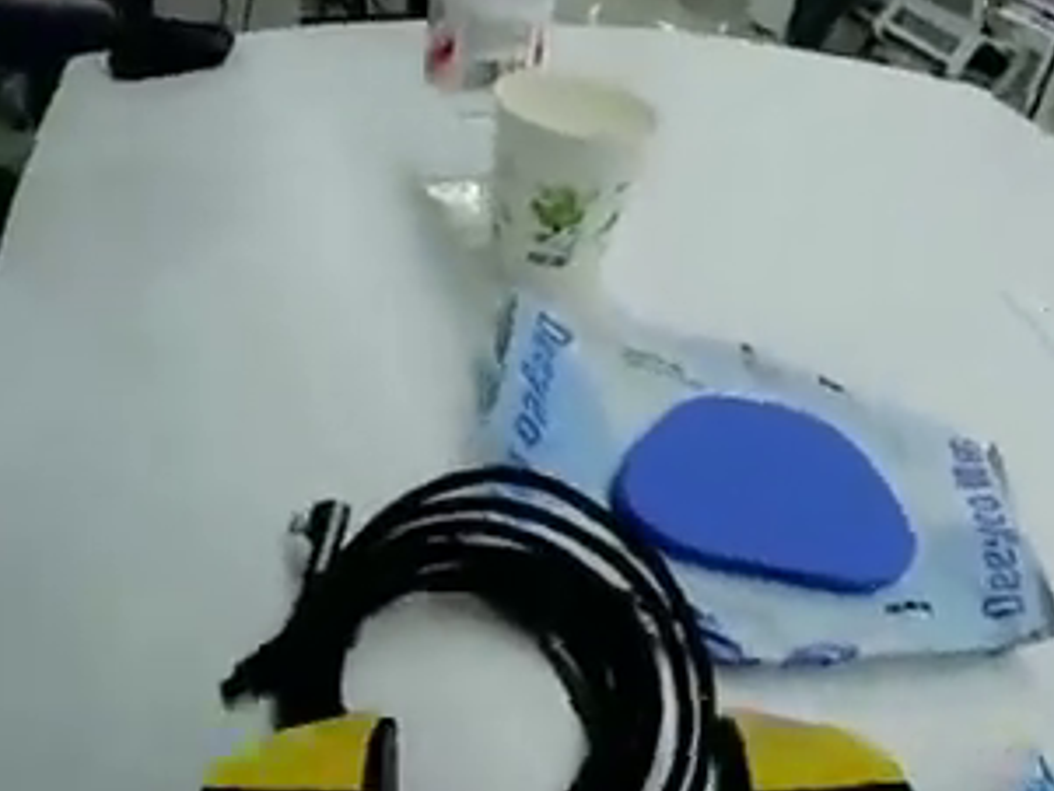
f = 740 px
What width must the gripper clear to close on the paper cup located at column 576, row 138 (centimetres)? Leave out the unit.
5.7
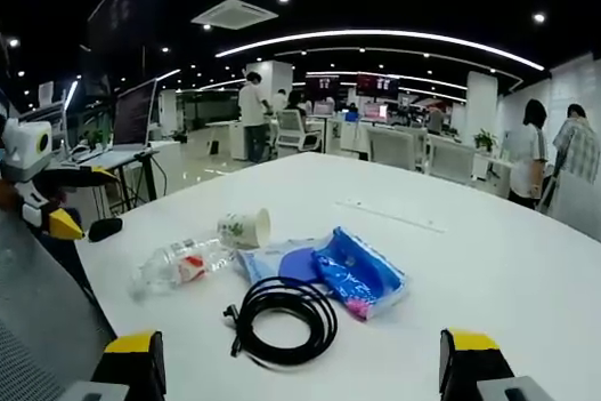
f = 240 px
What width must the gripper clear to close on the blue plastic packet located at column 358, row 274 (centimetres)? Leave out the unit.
8.1
